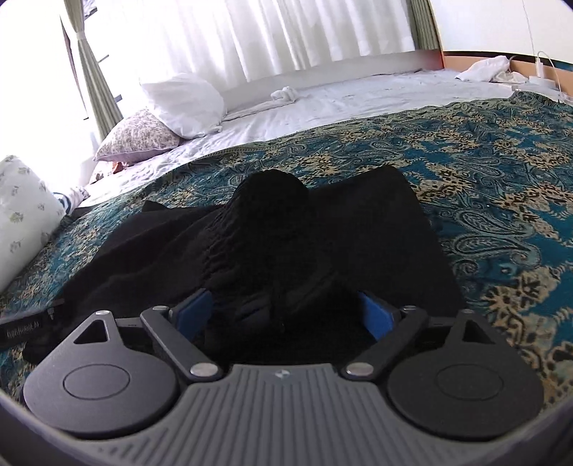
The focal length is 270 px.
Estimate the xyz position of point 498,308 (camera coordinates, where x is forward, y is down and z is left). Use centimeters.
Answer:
(12.0, 4.8, -13.2)

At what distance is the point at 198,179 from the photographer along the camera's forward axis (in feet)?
1.561

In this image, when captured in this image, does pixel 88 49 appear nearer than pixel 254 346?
No

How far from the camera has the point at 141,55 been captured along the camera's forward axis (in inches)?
50.63

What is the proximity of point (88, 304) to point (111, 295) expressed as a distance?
0.031m

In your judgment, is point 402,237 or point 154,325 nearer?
point 154,325

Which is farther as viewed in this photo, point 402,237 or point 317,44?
point 317,44

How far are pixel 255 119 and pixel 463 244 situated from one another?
908 millimetres

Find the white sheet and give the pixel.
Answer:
[340, 104]

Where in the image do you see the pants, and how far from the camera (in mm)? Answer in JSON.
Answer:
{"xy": [272, 222], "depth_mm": 169}

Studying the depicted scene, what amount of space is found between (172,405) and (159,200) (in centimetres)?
46.6

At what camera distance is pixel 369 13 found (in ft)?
3.987

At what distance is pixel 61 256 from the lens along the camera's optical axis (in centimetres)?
40.6

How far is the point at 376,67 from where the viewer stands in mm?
1427

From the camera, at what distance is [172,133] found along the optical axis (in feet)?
3.423

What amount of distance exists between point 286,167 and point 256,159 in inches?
3.97

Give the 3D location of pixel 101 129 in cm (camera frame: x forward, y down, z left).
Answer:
(135.2, -65.3, 118.6)

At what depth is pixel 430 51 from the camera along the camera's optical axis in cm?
129.2

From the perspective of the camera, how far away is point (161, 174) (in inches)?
26.08
